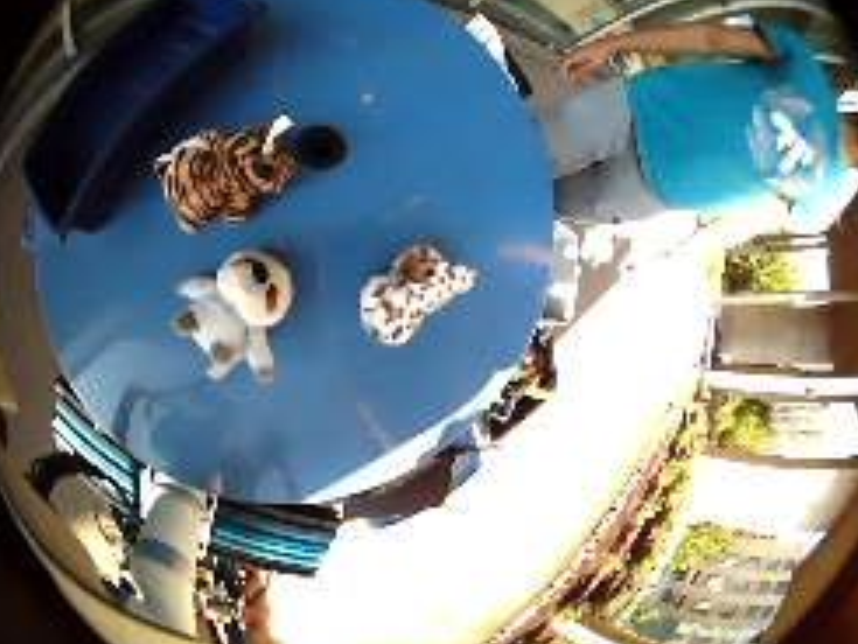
Input: From end to end, how long is the spotted white-and-brown toy? Roughly is fine. Tell me briefly.
Output: About 0.14 m.
Input: Edge to edge, how wide is the spotted white-and-brown toy? Roughly is fine. Tell me briefly.
Output: Looks like 0.09 m.
Input: Which is farther from the spot the photo was taken from, the round blue table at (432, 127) or the spotted white-and-brown toy? Tell me briefly.
Output: It would be the round blue table.
Input: Say the depth of the striped tiger. Roughly is fine. Tell me briefly.
Output: Estimated at 0.22 m.
